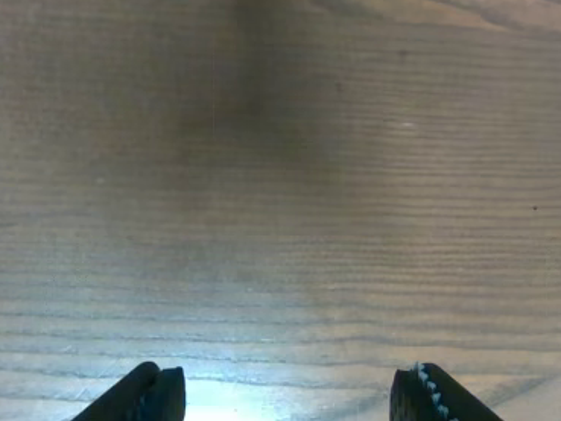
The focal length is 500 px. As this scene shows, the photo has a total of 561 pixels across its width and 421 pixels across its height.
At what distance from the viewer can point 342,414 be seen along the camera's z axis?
22.5 cm

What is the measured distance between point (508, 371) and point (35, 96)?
254 millimetres

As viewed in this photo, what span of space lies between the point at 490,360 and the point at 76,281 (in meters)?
0.197

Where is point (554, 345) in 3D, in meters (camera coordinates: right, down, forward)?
(0.140, 0.069, 0.248)

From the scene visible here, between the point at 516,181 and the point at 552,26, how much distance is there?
87 millimetres

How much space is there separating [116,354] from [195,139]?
98mm

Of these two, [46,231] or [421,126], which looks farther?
[421,126]

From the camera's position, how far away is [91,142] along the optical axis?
0.693 feet

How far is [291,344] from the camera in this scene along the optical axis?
0.729 feet

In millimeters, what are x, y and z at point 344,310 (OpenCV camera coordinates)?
(30, 47, 228)

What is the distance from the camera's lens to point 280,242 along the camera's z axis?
0.735 ft

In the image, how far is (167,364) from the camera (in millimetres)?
211

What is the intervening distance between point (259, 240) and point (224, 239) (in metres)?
0.016

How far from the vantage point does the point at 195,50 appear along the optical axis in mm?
222

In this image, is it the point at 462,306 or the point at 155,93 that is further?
the point at 462,306

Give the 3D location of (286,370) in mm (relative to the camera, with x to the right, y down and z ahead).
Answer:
(3, 72, 221)

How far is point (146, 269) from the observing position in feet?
0.696

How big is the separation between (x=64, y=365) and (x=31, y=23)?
144mm

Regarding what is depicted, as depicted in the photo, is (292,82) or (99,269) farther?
(292,82)

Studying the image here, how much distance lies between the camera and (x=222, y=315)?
217 millimetres

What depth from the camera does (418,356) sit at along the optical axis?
0.234m
